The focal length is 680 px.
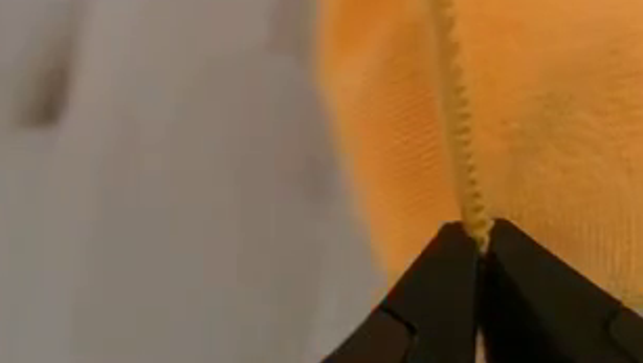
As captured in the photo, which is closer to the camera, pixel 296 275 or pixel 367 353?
pixel 367 353

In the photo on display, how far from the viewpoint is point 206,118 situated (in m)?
0.213

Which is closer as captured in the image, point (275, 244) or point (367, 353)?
point (367, 353)

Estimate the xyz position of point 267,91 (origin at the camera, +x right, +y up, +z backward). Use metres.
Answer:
(-0.016, 0.027, -0.207)

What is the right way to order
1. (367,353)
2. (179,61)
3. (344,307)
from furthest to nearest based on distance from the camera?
(179,61), (344,307), (367,353)

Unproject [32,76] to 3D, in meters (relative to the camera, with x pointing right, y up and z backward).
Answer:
(-0.094, 0.035, -0.236)

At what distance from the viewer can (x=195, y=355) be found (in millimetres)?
211

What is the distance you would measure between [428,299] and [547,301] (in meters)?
0.013

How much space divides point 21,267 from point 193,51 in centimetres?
8.9

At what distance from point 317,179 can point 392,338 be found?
0.133 m

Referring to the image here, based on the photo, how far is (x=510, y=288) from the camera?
82 mm

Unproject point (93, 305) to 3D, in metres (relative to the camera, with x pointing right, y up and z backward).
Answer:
(-0.069, -0.038, -0.223)

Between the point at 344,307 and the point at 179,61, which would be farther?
the point at 179,61

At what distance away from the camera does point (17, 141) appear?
236mm

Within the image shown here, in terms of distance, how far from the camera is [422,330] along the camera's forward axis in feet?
0.229

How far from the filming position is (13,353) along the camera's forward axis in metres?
0.232

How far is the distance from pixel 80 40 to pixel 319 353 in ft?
0.416

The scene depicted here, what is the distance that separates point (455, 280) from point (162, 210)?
15.0cm

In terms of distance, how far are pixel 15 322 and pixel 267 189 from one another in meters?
0.095

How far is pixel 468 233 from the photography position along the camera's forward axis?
0.325 feet

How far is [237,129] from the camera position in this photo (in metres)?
0.210

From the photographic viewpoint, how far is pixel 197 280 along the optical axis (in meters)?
0.212

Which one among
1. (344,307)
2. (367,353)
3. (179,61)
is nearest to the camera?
(367,353)
